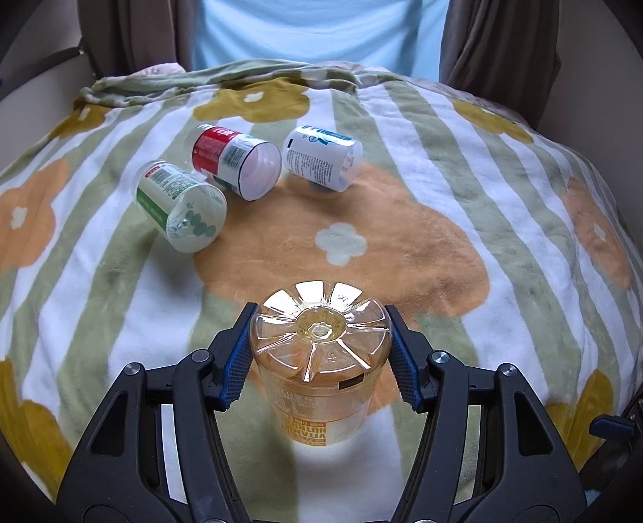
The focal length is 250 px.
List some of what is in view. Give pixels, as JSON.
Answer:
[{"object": "clear orange-tinted plastic cup", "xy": [322, 362]}]

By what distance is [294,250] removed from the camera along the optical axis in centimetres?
21.4

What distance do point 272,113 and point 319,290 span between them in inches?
15.34

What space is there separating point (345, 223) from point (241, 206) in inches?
4.22

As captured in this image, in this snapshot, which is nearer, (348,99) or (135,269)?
(135,269)

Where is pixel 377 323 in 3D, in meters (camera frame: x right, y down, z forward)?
(0.023, 0.032, 0.097)

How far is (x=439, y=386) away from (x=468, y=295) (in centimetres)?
15.0

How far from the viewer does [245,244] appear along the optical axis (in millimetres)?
212

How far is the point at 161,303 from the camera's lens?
16.5 cm

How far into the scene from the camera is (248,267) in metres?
0.20

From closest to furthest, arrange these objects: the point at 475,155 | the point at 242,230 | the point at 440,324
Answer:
the point at 440,324, the point at 242,230, the point at 475,155

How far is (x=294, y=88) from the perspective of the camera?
45.0 cm

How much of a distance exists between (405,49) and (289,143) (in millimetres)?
1005

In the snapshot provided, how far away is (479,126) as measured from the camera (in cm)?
39.1

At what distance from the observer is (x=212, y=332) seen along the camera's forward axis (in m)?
0.16

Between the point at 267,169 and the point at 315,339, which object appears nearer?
the point at 315,339

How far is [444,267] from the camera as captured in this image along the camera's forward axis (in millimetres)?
201

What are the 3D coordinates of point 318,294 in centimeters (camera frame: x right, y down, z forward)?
(-0.1, 2.2, 11.2)
